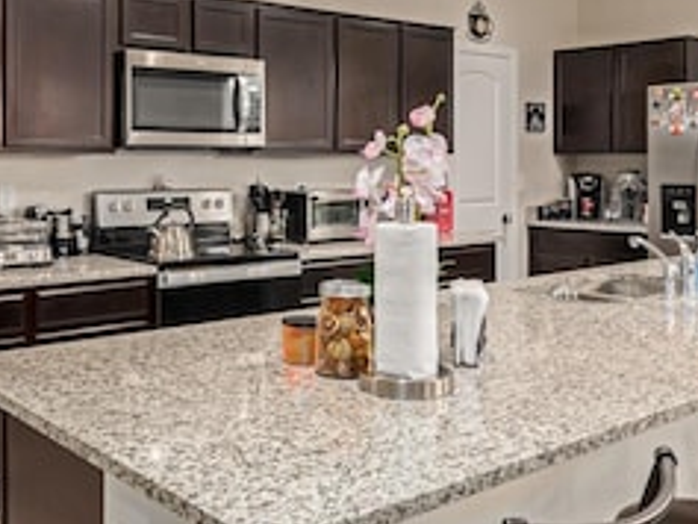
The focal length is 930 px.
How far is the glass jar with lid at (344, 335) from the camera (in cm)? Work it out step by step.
Edge pixels: (344, 279), (344, 379)
Real span ≈ 20.8 cm
Apparent span = 379 - 279 = 100 px
Distance = focal length · real span / apparent span = 930 · 20.8 / 100 = 193.4 cm
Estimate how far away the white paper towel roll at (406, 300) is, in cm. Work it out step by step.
Edge pixels: (406, 222), (406, 379)
Real span ≈ 29.9 cm
Apparent span = 379 - 222 = 157 px
Distance = focal length · real span / apparent span = 930 · 29.9 / 157 = 177.1 cm
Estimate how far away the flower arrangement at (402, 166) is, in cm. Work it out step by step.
Edge pixels: (437, 94), (437, 230)
Real span ≈ 26.8 cm
Apparent span = 230 - 94 = 136 px
Distance = focal length · real span / apparent span = 930 · 26.8 / 136 = 183.3 cm
